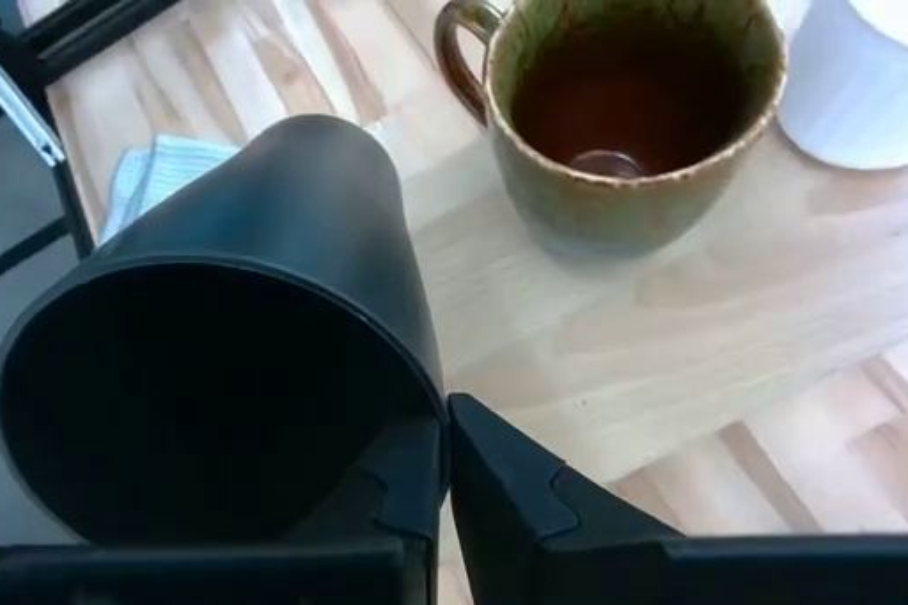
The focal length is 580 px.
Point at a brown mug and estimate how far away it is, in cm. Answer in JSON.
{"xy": [625, 94], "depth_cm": 26.9}
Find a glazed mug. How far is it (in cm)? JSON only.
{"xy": [625, 212], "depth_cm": 20.9}
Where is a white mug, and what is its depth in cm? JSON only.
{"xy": [873, 112], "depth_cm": 23.4}
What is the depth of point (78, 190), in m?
0.601
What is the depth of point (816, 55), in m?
0.246
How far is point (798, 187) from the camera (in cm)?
28.7
